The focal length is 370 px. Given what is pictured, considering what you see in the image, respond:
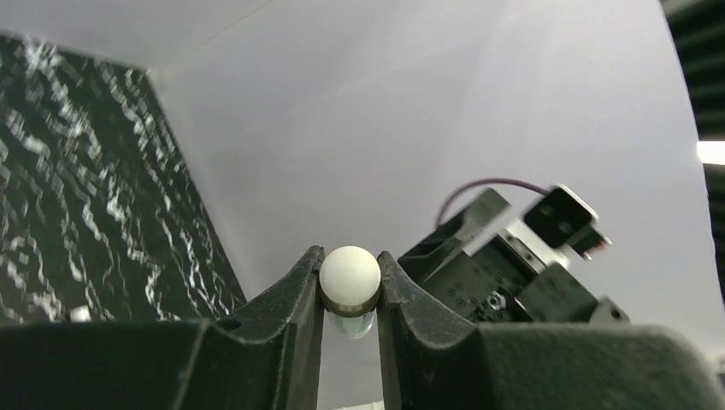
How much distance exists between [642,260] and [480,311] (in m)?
0.645

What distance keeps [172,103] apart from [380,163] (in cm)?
50.0

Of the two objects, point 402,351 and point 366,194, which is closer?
point 402,351

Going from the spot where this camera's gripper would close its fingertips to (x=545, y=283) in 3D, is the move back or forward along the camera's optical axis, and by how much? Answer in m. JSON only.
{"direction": "forward", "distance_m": 0.119}

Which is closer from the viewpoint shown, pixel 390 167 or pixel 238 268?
pixel 390 167

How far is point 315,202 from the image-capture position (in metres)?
0.826

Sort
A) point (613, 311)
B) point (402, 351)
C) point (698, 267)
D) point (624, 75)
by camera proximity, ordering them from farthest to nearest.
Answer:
point (698, 267), point (624, 75), point (613, 311), point (402, 351)

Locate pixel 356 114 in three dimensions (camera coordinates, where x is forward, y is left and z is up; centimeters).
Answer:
(77.1, -0.1, 19.5)

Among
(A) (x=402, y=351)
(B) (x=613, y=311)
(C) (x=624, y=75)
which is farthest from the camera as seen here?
(C) (x=624, y=75)

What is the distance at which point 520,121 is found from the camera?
2.304 ft

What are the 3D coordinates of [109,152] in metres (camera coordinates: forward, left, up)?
(0.633, 0.427, 0.097)

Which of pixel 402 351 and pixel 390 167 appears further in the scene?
pixel 390 167

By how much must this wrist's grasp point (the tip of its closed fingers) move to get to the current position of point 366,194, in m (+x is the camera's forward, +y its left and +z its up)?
(0.648, -0.025, 0.048)

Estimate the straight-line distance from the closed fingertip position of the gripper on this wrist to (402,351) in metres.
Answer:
0.081

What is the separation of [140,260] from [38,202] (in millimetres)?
172

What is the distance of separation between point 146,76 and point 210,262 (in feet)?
1.424

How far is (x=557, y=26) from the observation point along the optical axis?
66.5 centimetres

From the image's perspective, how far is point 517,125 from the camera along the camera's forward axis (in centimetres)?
70.5

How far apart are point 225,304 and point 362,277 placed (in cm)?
75.9

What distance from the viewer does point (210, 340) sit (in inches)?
1.56

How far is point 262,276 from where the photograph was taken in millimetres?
882

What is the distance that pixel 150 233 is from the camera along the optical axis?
659 mm

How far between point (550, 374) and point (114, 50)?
89.2cm

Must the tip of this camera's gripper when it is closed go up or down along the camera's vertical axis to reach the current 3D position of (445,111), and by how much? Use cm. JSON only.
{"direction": "up", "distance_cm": 20.9}

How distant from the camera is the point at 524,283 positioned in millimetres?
278

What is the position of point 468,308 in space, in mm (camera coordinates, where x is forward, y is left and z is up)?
(261, -80, -71)

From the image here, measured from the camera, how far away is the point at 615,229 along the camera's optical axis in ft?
2.317
